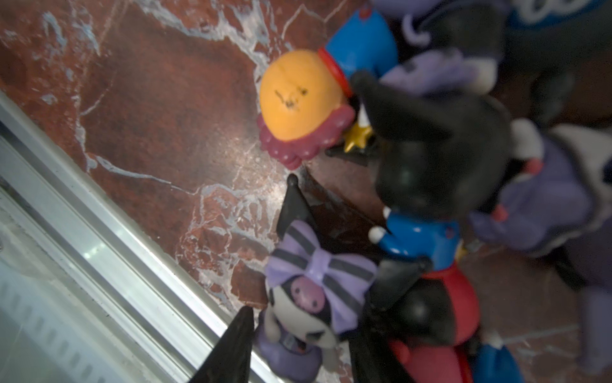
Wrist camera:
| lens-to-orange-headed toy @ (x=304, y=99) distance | 0.060m |
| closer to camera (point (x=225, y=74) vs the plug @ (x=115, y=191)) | Not in this picture |
